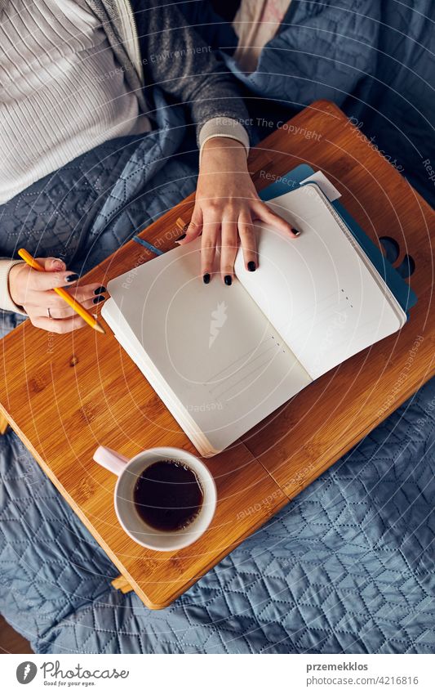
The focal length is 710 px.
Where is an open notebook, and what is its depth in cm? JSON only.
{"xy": [252, 320], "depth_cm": 75.8}
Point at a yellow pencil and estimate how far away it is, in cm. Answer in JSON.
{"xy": [64, 294], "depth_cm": 77.5}
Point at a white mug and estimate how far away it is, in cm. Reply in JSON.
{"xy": [128, 504], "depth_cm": 71.0}
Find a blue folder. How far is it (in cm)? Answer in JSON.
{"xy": [357, 234], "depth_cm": 80.9}
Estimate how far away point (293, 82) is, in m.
0.944
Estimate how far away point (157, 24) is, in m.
0.841
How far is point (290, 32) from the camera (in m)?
0.939
